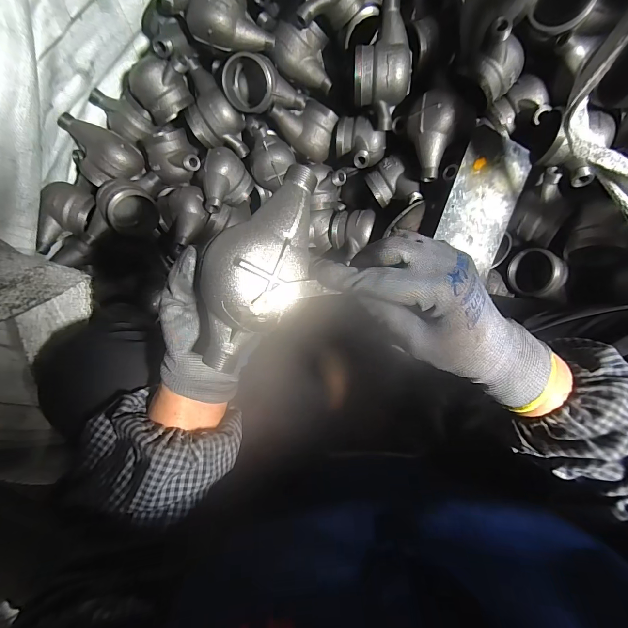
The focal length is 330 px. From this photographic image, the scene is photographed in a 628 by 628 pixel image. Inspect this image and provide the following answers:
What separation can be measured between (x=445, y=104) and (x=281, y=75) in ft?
0.89

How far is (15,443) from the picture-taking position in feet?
0.98

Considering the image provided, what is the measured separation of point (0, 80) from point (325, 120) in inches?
16.27

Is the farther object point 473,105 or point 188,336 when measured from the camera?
point 473,105

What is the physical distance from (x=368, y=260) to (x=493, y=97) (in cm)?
43.5

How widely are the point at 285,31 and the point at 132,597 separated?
682 mm

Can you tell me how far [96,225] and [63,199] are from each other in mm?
56

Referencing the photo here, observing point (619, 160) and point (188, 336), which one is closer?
point (188, 336)

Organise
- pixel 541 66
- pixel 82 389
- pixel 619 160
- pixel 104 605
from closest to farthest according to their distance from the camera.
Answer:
pixel 104 605, pixel 82 389, pixel 619 160, pixel 541 66

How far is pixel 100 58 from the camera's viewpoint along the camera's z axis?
51.3 cm

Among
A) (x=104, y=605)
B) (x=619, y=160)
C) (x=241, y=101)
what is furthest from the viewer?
(x=241, y=101)

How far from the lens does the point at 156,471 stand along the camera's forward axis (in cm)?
23.8

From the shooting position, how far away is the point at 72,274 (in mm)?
309

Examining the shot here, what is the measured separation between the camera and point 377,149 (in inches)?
21.84

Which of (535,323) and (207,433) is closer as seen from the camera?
(207,433)

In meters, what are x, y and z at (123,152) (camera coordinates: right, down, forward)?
(-0.308, -0.261, 0.538)

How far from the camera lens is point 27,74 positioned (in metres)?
0.36

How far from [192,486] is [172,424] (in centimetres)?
5.0

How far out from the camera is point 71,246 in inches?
23.46

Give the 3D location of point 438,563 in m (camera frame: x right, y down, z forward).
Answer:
(0.072, 0.144, 0.192)

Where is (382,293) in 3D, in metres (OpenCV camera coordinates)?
(0.044, -0.013, 0.213)

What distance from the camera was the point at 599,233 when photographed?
0.46 meters

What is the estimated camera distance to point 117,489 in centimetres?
24.7
